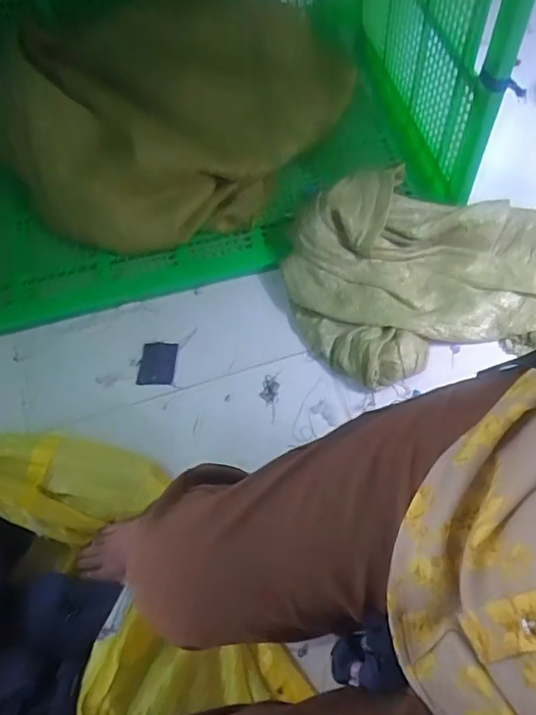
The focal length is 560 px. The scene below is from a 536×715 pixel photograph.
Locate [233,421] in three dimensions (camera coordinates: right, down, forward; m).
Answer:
(-0.056, 0.107, 0.921)

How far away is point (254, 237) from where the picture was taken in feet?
3.500

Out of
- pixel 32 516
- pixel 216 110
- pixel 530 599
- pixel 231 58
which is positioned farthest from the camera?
pixel 216 110

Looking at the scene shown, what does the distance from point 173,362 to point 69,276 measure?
0.879 ft

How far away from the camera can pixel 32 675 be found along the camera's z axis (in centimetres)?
61.1

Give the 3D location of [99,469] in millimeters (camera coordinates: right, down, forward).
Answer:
(-234, 158, 788)

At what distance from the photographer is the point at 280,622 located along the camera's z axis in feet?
1.188

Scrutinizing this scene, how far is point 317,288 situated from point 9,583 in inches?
25.18

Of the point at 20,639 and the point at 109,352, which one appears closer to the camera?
the point at 20,639

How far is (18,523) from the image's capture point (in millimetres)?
728

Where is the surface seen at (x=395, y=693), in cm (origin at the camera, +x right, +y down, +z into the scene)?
(8.5, 22.4, 35.2)

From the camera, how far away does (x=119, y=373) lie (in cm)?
97.7

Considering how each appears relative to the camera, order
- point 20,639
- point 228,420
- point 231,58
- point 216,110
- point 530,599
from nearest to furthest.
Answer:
point 530,599, point 20,639, point 228,420, point 231,58, point 216,110

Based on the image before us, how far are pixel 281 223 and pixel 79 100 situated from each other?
1.252ft

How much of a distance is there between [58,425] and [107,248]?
0.329 metres

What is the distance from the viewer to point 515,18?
778mm

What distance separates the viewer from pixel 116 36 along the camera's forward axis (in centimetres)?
104.8

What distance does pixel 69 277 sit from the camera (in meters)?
1.059

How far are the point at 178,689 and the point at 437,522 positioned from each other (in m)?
0.480

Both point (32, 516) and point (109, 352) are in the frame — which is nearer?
point (32, 516)

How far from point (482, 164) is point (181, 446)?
73.2 cm

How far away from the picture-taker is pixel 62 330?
3.283 feet
